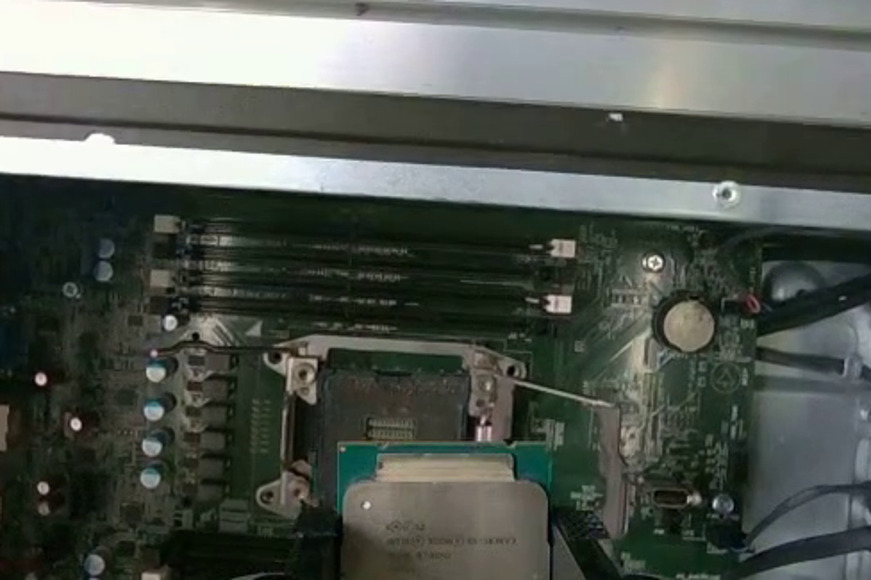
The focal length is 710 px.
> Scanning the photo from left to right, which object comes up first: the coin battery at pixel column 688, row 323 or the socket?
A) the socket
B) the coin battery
A
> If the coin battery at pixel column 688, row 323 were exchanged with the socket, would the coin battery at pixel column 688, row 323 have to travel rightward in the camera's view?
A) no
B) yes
A
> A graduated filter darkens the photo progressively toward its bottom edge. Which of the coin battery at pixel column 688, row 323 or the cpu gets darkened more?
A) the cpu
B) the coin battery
A
